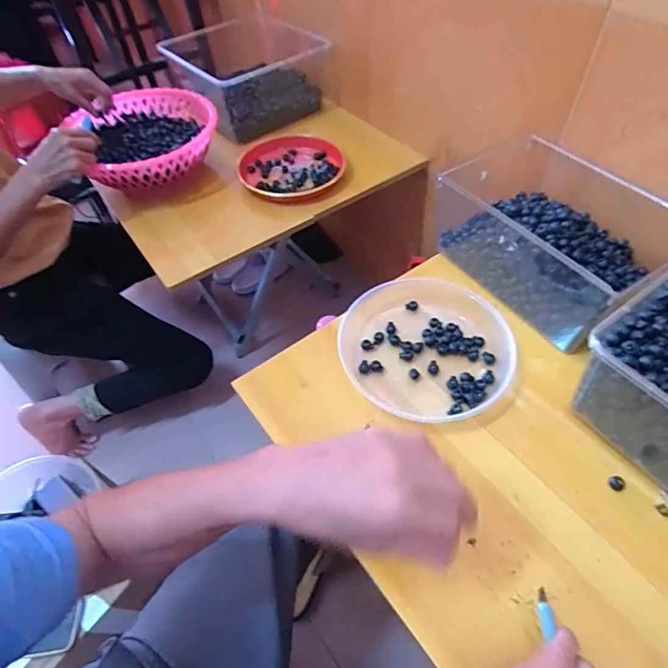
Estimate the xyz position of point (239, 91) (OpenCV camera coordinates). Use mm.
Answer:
(-222, -570, 1026)

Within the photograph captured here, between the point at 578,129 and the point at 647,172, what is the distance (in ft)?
0.38

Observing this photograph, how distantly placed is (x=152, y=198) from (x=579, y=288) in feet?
2.63

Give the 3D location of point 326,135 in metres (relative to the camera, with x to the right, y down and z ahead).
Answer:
(-0.018, -0.479, 1.049)

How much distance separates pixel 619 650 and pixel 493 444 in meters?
0.22

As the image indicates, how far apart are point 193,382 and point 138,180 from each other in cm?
47.9

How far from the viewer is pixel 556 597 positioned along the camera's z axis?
42.8cm

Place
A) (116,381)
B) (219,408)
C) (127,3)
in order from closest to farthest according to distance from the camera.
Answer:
(116,381)
(219,408)
(127,3)

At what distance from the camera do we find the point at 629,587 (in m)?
0.43

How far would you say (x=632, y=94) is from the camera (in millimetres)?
582

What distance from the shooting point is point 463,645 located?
0.44 metres

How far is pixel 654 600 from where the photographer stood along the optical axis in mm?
413

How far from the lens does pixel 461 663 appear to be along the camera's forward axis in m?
0.44

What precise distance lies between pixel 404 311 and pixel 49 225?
0.73 meters

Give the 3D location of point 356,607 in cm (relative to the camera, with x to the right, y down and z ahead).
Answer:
(4.5, 53.8, 85.8)

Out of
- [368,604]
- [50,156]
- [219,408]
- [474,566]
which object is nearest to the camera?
[474,566]

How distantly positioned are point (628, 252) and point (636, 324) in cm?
22.8

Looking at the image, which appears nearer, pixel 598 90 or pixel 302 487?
pixel 302 487

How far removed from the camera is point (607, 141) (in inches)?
24.97

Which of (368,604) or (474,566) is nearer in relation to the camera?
(474,566)

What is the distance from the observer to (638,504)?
0.49 metres

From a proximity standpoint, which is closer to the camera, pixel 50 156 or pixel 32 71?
pixel 50 156

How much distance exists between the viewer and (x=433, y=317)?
0.64 metres
